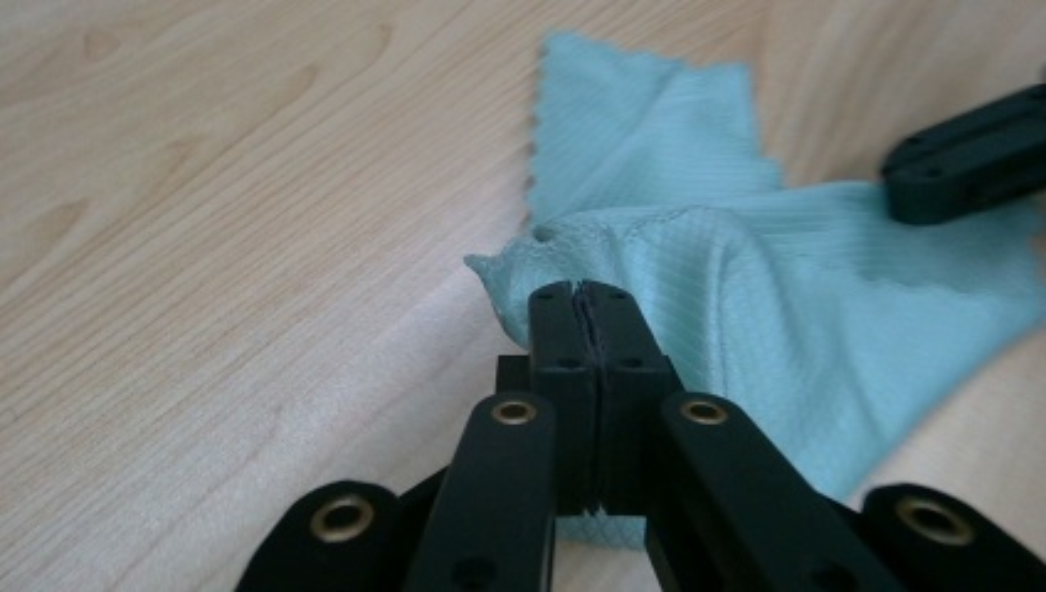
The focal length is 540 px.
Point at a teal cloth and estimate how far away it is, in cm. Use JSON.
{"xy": [830, 312], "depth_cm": 14.9}
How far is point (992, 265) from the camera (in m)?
0.16
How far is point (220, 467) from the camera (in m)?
0.13
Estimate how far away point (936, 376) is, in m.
0.15
